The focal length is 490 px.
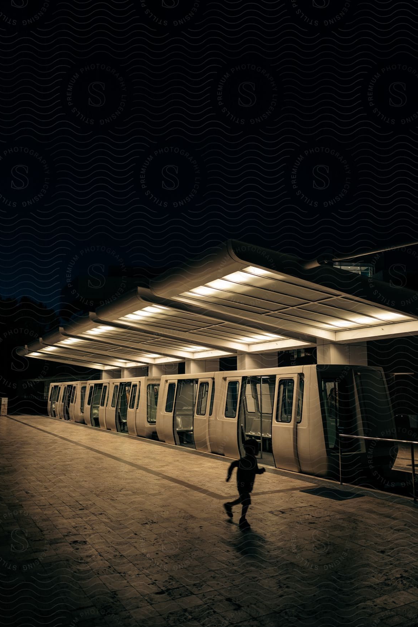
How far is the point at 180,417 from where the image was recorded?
1744 cm

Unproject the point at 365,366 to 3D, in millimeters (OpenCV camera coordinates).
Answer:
(3198, 1085, 9965)

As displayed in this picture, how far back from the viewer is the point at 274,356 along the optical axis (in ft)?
59.0

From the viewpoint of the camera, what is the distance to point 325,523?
654cm

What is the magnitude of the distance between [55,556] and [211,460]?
7307 millimetres

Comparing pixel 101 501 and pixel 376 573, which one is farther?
pixel 101 501

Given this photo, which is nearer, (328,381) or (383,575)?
(383,575)

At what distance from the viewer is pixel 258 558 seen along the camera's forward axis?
5.21 meters

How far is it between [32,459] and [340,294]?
9.19 meters

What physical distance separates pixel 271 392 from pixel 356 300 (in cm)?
554

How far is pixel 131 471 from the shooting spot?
36.0ft

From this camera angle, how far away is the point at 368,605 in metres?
4.09

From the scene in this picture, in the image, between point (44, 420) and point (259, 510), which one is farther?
point (44, 420)

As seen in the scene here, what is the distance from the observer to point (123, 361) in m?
28.6

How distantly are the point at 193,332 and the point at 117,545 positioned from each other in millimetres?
11526

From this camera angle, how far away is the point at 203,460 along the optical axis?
1237cm

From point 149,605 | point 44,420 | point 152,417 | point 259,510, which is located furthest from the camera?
point 44,420

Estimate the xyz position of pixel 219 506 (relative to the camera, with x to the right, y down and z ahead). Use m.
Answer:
(0.16, 3.00, 7.57)

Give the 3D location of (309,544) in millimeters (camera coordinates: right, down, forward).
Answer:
(1172, 2685, 5651)

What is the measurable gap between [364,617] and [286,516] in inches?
120

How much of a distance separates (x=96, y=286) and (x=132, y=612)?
167 ft

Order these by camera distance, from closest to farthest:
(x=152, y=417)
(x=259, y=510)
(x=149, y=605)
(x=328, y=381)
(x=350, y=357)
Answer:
(x=149, y=605) → (x=259, y=510) → (x=328, y=381) → (x=350, y=357) → (x=152, y=417)

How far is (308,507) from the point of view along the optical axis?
7.44m
